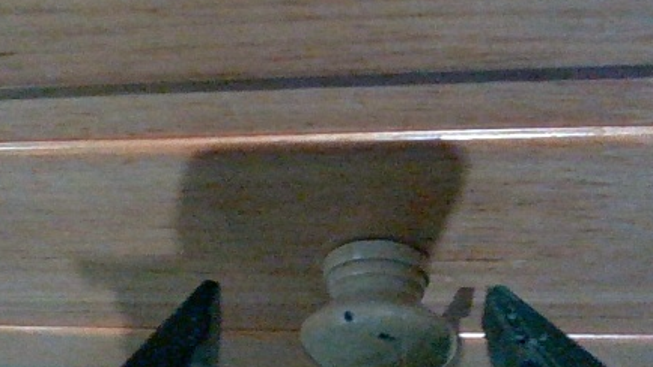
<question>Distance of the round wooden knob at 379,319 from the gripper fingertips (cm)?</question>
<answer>roughly 1.2 centimeters</answer>
